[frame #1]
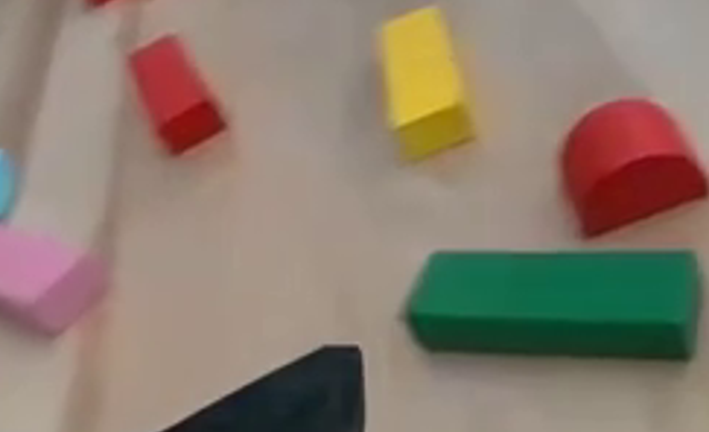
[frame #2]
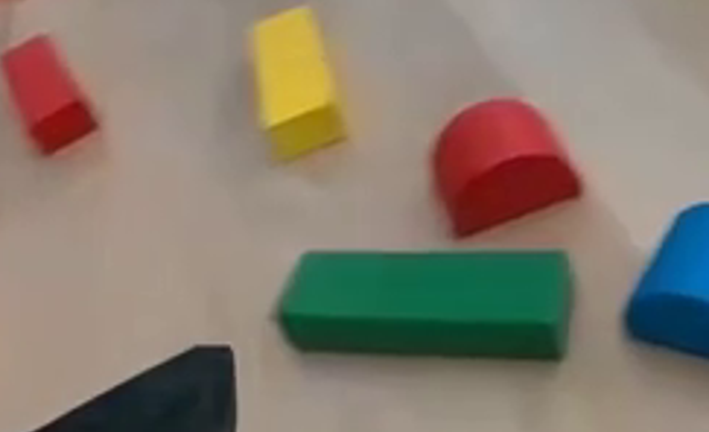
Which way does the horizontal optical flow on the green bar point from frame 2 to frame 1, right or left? right
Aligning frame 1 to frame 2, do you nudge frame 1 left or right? left
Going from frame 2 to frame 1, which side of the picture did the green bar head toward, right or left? right
